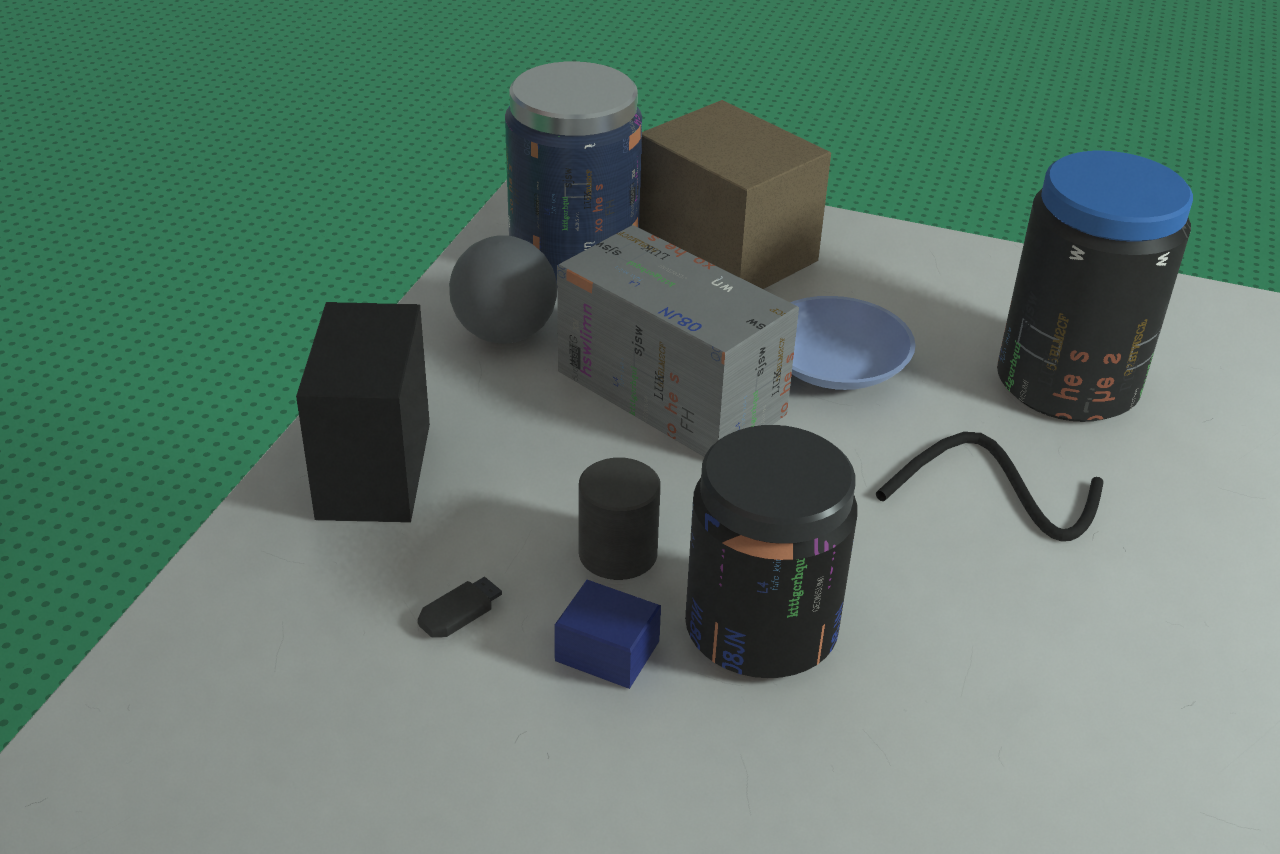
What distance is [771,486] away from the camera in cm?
65.2

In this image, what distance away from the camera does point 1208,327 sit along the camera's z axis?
94.8 centimetres

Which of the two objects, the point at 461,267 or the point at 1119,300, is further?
the point at 461,267

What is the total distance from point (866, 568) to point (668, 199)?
320 millimetres

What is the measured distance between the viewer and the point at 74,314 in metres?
2.44

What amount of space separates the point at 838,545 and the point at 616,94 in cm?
37.9

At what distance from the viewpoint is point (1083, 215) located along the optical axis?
2.582 feet

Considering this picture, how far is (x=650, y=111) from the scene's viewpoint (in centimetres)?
309.0

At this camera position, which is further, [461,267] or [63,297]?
[63,297]

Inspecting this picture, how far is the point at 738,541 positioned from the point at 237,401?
1752 millimetres

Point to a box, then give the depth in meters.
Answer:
(365, 412), 0.733 meters

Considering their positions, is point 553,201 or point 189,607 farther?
point 553,201

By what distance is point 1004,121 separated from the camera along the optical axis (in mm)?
3097

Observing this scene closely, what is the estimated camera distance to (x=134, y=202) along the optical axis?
273.4 centimetres

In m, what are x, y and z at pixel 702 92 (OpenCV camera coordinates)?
(0.136, -0.729, 3.169)

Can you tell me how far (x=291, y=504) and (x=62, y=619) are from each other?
125.5cm

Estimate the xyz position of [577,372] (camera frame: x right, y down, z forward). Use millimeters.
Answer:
(-38, -33, 877)

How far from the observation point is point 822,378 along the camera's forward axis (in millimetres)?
857
